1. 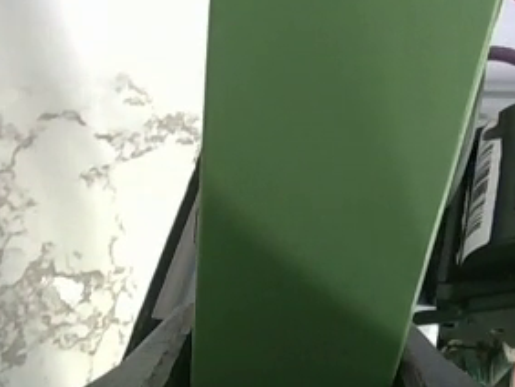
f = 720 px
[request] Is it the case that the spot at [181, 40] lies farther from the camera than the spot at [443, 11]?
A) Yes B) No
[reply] A)
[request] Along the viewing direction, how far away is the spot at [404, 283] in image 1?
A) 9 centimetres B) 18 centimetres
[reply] A)
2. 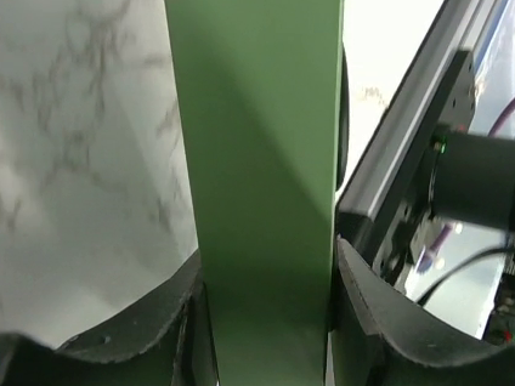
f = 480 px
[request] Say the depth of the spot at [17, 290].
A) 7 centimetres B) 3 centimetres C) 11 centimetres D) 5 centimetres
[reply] C)
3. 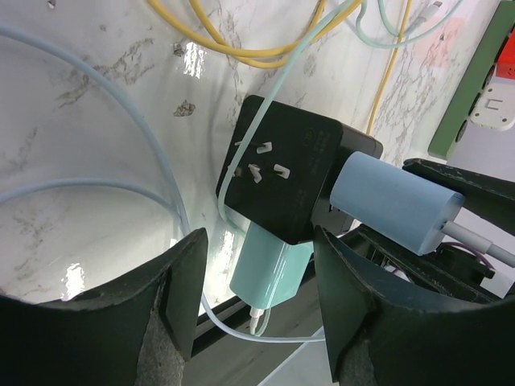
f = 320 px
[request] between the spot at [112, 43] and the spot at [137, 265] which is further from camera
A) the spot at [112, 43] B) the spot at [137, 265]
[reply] B)
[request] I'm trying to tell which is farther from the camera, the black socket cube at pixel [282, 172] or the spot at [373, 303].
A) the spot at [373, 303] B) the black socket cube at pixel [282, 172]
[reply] B)
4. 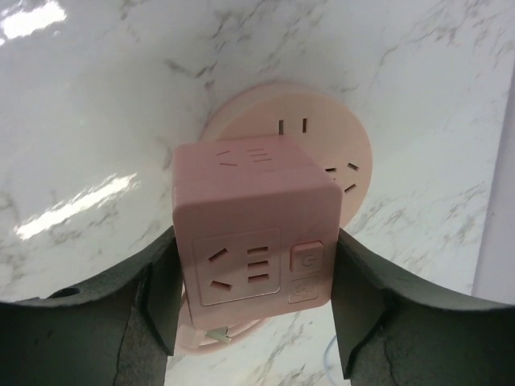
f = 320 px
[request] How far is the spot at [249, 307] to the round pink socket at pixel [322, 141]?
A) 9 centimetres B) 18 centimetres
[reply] A)
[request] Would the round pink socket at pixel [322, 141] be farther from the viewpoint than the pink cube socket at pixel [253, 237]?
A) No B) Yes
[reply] B)
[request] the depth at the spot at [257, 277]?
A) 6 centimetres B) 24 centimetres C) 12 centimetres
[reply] C)
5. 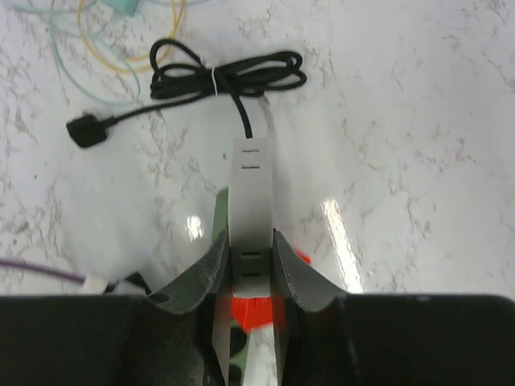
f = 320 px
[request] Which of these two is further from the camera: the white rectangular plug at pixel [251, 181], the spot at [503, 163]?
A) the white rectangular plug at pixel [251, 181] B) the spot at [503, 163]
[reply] B)
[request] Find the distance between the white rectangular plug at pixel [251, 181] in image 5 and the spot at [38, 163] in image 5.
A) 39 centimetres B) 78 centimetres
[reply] A)
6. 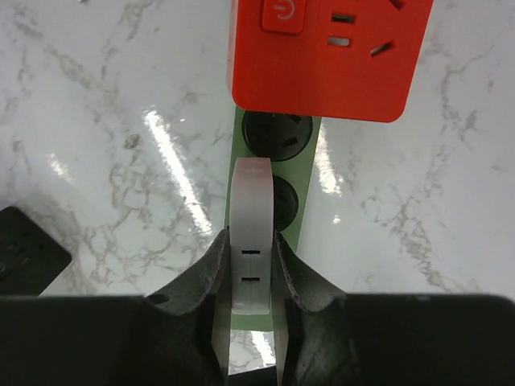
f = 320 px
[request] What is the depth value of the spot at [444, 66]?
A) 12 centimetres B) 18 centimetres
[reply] B)
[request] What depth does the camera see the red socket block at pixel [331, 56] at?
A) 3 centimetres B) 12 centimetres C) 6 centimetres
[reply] B)
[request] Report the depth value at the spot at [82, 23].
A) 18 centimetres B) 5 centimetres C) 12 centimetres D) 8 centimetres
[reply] A)
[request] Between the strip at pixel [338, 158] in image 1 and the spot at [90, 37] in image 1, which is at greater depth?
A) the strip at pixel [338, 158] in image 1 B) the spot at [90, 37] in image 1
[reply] B)
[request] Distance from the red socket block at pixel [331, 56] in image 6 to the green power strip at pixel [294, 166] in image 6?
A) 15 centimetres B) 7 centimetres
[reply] B)
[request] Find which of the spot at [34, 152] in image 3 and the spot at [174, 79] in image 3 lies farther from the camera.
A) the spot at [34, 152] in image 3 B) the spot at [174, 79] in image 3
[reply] B)
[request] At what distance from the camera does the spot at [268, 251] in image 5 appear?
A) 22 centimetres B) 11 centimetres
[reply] B)
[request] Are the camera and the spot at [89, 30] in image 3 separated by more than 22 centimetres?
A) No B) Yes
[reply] A)
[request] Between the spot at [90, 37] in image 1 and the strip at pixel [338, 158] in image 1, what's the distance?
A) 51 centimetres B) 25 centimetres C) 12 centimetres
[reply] C)
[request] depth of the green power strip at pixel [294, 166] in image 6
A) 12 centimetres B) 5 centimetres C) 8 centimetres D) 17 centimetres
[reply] D)
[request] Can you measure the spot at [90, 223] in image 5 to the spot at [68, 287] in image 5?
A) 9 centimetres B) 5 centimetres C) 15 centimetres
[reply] A)
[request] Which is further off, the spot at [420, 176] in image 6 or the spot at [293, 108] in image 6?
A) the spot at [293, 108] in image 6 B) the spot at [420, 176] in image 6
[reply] B)
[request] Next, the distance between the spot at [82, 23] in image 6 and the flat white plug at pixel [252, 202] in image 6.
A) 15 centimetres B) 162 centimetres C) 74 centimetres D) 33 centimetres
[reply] A)
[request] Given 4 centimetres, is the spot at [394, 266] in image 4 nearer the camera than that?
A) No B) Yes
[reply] A)
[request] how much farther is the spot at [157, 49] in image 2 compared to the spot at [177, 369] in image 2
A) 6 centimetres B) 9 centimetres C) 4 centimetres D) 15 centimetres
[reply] A)
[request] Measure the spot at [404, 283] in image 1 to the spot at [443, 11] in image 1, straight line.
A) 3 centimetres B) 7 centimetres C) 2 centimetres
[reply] A)
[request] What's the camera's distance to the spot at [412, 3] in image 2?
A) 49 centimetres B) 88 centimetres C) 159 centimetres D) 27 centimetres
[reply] D)
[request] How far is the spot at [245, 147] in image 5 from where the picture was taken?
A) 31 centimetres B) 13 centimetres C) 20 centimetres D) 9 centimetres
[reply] B)
